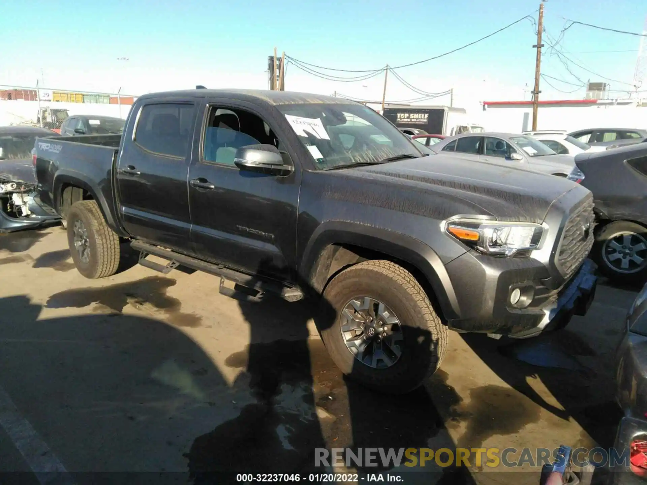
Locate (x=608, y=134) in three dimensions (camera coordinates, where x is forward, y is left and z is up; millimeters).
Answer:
(15148, -9107, 3459)

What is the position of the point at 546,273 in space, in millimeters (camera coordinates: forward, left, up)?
(2777, -1307, -182)

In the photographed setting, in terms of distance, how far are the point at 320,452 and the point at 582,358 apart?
2.39 metres

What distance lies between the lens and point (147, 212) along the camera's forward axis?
4445 millimetres

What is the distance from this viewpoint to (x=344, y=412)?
309 centimetres

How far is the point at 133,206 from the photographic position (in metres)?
4.55

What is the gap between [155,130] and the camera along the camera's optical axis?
4.44 m

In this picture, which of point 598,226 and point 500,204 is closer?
point 500,204

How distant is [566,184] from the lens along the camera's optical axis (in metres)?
3.36

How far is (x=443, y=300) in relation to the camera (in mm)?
2801

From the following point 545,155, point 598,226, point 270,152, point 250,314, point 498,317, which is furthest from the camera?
point 545,155

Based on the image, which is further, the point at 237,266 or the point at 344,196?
the point at 237,266

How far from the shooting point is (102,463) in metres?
2.60

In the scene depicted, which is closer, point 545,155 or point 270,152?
point 270,152

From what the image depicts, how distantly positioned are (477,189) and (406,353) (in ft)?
3.69

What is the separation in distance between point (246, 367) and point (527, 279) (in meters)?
2.11

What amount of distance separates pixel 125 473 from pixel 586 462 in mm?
2220

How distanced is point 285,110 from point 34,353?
2743 millimetres

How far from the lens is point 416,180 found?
3.08 m

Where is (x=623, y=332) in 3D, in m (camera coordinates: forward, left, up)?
(2.33, -1.48, -0.44)

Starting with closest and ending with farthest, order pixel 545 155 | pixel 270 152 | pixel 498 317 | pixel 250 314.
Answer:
pixel 498 317, pixel 270 152, pixel 250 314, pixel 545 155

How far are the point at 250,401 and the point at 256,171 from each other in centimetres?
161

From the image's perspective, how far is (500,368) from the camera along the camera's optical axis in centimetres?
369
